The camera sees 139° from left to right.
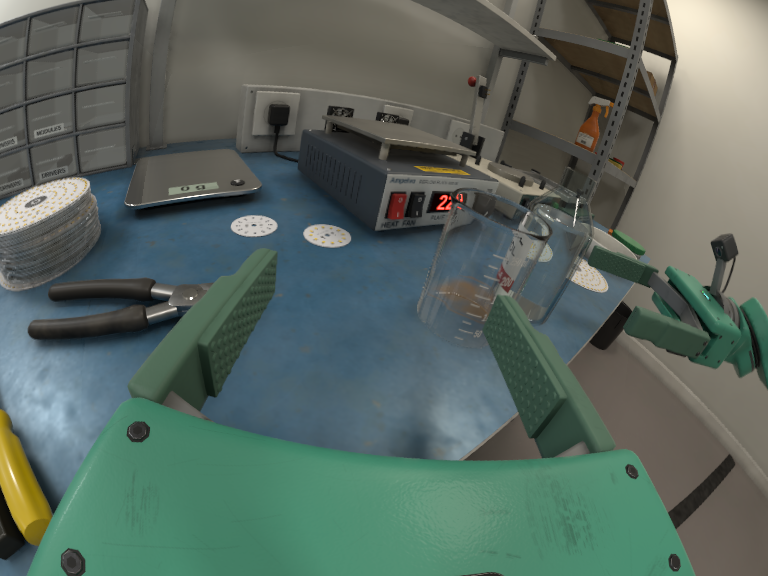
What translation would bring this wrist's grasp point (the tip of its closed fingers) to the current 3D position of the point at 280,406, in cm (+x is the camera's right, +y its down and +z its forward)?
(-5.5, 5.9, 0.4)

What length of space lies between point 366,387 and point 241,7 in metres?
0.752

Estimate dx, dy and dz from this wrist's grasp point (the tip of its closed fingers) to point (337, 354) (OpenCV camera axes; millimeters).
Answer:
(-30, 38, 43)

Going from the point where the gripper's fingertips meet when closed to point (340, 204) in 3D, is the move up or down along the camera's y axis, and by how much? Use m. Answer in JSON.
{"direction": "up", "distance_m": 0.108}

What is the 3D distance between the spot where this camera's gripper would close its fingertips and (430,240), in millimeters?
221

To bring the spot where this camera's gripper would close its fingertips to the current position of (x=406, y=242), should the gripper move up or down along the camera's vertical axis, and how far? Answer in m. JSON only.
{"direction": "up", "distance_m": 0.051}

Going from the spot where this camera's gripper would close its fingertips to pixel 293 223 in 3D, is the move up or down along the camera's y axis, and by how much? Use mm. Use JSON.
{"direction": "up", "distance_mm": 70}

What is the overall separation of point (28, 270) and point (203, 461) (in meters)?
0.291

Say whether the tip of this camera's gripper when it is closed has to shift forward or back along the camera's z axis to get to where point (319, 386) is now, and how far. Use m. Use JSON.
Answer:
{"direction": "forward", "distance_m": 0.021}

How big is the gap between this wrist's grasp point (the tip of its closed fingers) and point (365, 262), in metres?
0.141

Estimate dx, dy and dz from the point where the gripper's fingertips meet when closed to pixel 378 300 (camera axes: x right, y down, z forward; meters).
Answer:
(-0.006, 0.007, 0.097)

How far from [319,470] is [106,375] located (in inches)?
6.89

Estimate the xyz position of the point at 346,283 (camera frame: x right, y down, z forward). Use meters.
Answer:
(-0.030, -0.004, 0.252)

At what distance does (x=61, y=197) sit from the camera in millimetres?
168

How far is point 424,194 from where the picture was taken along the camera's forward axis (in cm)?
32.7

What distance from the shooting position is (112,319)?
0.470 ft

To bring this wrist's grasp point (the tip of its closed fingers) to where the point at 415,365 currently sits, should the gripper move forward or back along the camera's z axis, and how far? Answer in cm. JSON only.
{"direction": "forward", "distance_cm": 5.0}

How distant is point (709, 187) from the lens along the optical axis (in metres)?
1.016

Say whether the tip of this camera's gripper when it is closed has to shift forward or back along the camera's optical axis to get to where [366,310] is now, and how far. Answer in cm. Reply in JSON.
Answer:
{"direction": "forward", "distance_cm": 8.4}

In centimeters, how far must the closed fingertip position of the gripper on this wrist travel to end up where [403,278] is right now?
13.1
